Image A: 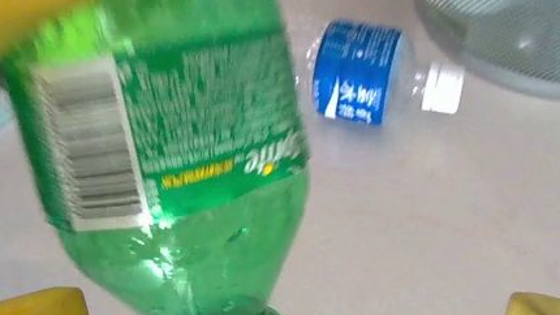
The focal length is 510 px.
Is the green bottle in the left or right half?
left
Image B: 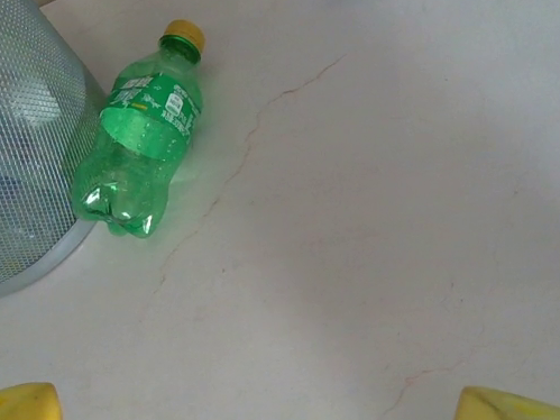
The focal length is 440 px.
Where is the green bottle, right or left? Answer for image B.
left
